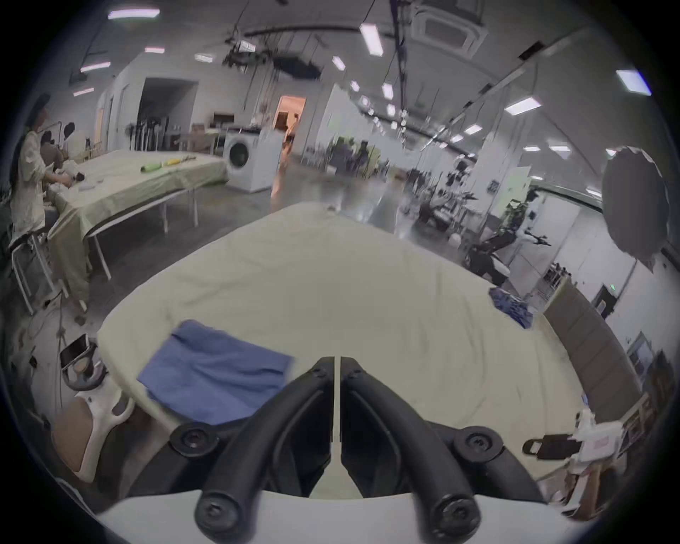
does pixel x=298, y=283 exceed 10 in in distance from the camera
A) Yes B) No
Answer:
A
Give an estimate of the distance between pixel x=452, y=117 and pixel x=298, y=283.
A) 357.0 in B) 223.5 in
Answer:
A
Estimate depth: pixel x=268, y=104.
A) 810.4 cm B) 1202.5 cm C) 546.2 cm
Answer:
C
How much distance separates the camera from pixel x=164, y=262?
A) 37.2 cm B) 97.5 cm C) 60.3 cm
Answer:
B
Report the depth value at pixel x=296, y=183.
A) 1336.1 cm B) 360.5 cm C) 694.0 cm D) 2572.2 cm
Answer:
B
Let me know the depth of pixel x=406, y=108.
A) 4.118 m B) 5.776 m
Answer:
B
